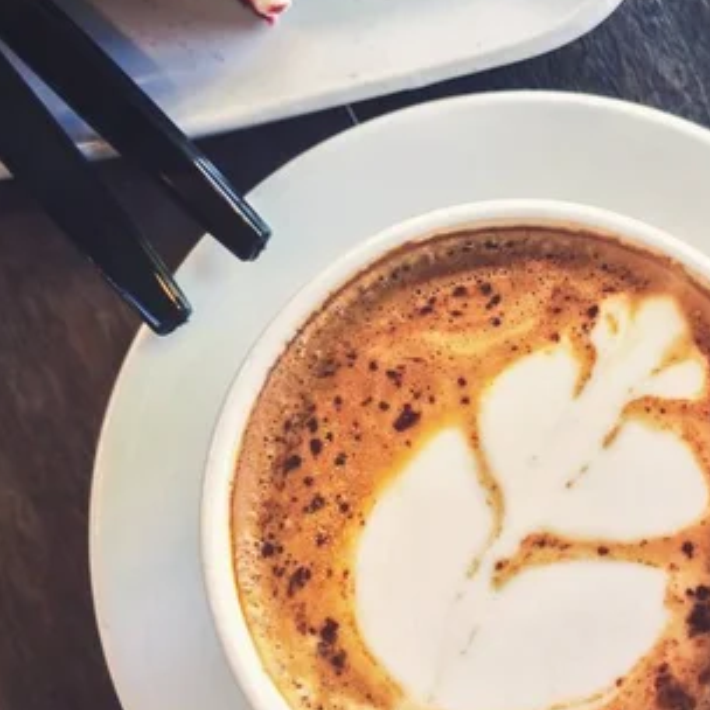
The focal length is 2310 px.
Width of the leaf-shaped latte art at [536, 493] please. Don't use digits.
two inches
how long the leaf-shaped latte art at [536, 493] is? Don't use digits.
three inches
